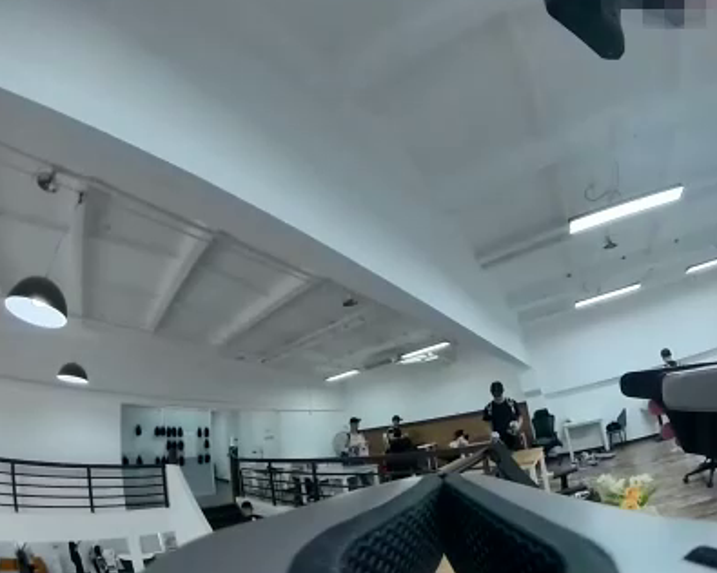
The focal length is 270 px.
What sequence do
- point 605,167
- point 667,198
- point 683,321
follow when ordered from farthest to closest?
point 683,321
point 605,167
point 667,198

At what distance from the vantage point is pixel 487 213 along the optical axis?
11.309 feet

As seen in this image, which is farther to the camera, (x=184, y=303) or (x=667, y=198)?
(x=184, y=303)

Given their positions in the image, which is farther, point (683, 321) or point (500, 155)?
point (683, 321)

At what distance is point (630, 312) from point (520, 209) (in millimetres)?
4544

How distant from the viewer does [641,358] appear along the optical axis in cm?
393.1

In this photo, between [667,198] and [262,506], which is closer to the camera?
[667,198]

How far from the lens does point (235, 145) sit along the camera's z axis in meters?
1.235

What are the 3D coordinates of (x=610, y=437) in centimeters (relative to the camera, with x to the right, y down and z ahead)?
(541.5, 316.6, 369.5)

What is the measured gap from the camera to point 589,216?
2.154 m

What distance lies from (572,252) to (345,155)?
4.215 metres

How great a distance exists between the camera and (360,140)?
90.35 inches

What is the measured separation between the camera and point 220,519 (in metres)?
4.545

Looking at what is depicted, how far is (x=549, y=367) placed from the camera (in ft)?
17.442

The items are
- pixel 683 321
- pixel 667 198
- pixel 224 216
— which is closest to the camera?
pixel 224 216

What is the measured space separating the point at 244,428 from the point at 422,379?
17.589 feet

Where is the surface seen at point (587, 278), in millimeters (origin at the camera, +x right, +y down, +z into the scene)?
(4719, -397, 4537)

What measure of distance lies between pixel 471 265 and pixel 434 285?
65.55 inches

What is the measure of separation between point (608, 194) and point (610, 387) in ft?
14.743

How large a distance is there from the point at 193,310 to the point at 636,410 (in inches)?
389.73

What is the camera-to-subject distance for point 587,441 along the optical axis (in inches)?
160.37

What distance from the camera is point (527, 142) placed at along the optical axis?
249.8 cm

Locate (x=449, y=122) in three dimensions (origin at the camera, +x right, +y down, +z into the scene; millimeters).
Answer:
(789, -1639, 2471)
